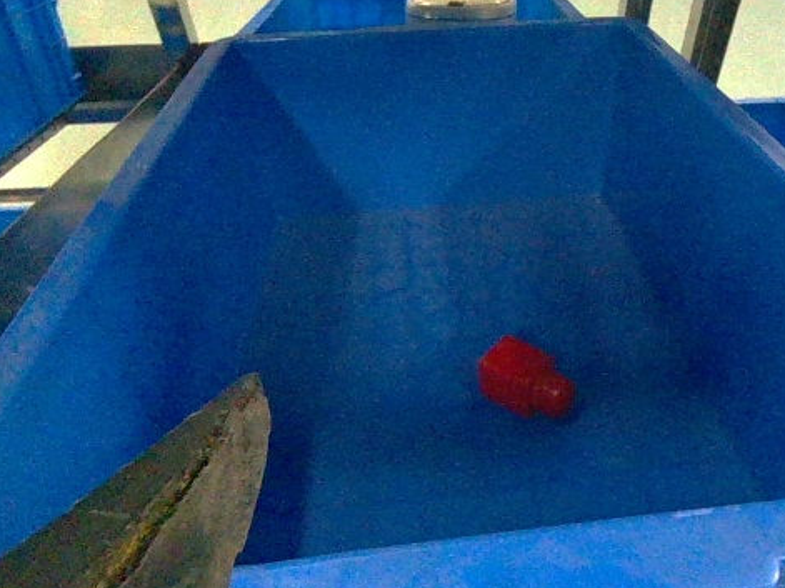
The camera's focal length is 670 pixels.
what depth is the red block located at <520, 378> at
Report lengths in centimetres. Close to 41 centimetres.
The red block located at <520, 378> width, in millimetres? Just about 41 millimetres.
